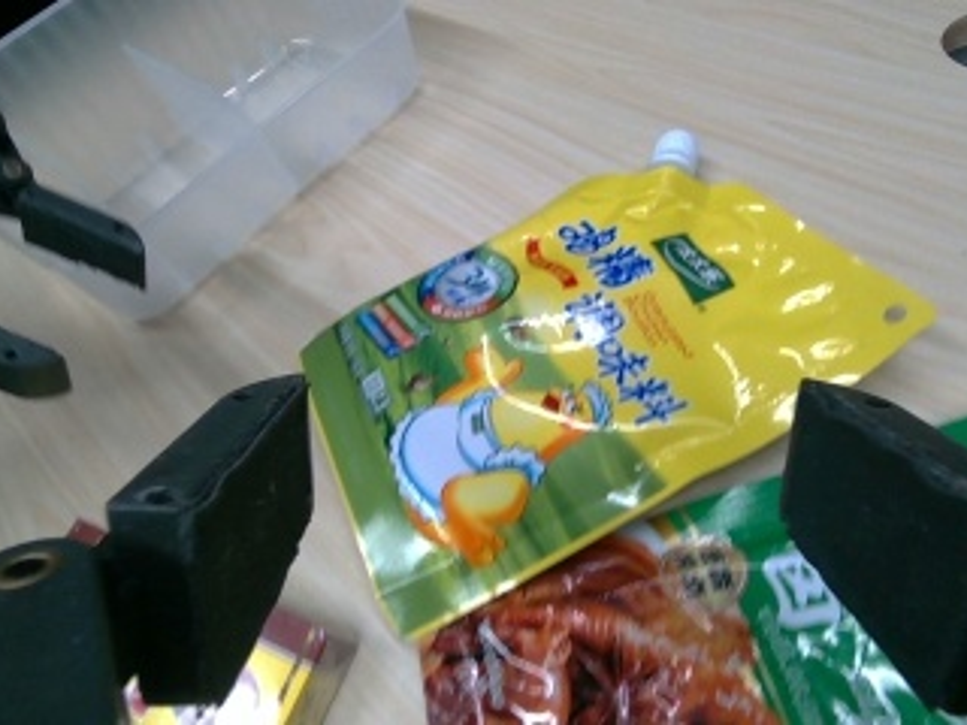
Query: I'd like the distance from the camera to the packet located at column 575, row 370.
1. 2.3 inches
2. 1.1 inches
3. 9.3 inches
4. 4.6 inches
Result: 3
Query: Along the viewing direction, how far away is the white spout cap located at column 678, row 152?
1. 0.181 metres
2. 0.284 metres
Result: 2
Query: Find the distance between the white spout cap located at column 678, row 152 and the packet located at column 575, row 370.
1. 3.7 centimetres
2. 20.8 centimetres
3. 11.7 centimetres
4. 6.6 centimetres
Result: 3
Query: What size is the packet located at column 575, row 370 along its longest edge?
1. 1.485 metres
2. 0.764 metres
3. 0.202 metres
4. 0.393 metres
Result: 3
